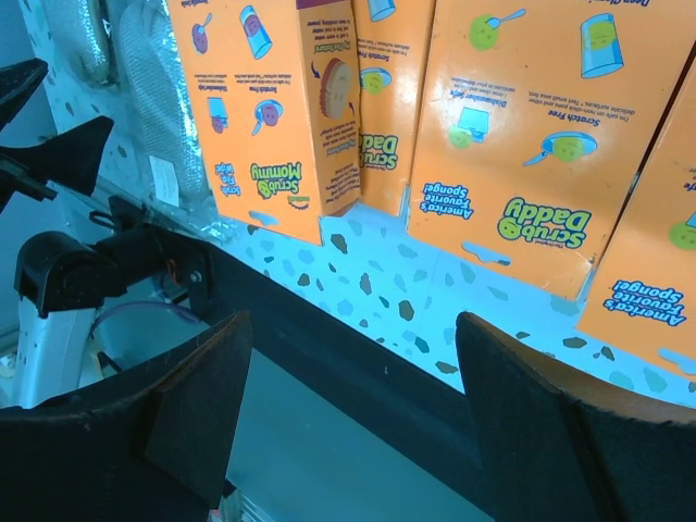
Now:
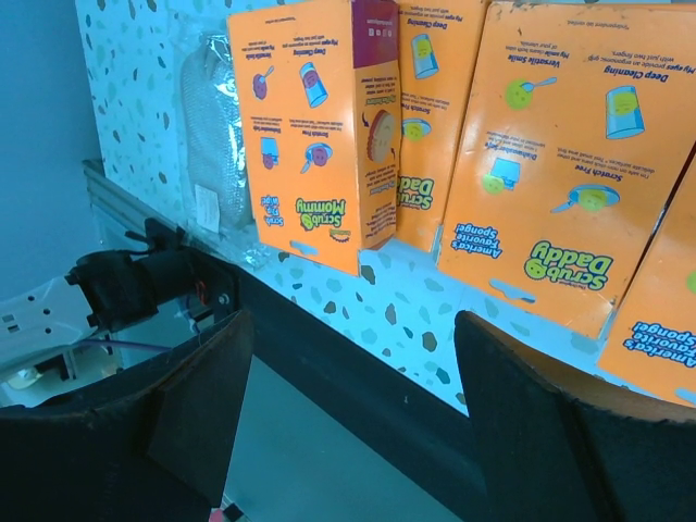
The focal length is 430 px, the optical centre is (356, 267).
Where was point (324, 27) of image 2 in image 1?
out of view
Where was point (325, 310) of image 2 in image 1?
[299, 283]
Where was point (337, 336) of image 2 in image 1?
[313, 309]
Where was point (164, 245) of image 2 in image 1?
[131, 223]
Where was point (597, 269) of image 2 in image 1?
[575, 225]
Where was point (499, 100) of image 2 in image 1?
[463, 40]
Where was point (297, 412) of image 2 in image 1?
[279, 388]
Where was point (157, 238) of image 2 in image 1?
[123, 217]
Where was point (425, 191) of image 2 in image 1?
[390, 150]
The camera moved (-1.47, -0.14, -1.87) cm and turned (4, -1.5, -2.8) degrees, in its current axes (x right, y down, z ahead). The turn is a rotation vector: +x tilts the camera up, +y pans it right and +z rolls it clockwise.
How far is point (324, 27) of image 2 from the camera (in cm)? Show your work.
Same point in image 1: out of view, so can't triangulate
Depth: about 21.5 cm
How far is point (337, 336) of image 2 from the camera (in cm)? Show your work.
Same point in image 1: (313, 309)
Lens distortion: small
With the camera's turn undone = (313, 309) rotated by (-4, 1.5, 2.8) degrees = (321, 338)
Shift in x = 321 - 337 = -16 px
Pixels from centre = 321 - 356 = -35 px
Depth = (focal length * move right - pixels from centre * move ahead) / shift = (430 * (-1.47) - (-35) * (-1.87)) / (-16) = (-632.1 - 65.45) / (-16) = -697.55 / (-16) = 43.6 cm
